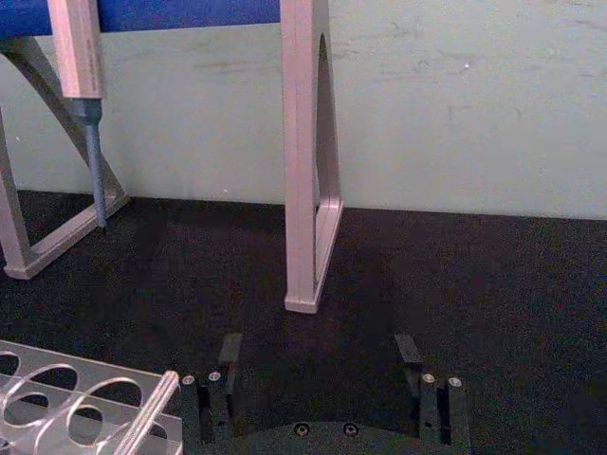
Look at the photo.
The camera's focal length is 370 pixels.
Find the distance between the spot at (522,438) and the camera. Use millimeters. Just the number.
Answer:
202
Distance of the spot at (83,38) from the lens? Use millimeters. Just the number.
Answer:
250
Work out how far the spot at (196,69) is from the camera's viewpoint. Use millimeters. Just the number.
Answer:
399
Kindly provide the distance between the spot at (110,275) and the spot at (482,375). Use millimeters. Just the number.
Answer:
323
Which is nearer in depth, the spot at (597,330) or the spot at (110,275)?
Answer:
spot at (597,330)
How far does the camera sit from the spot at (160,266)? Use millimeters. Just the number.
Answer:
361
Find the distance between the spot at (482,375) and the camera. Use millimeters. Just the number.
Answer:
235
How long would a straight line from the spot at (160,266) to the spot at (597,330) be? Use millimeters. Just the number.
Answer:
360
